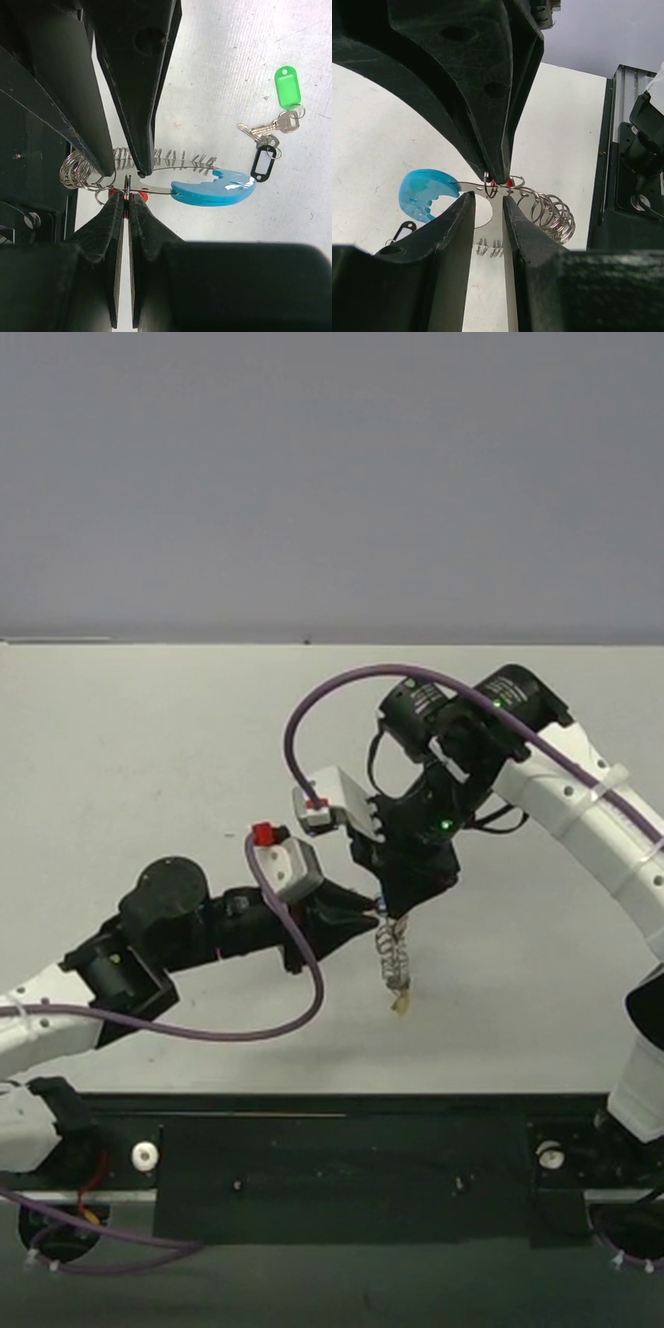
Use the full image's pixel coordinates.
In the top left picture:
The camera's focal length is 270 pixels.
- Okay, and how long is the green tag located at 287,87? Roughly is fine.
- Somewhere around 5 cm.
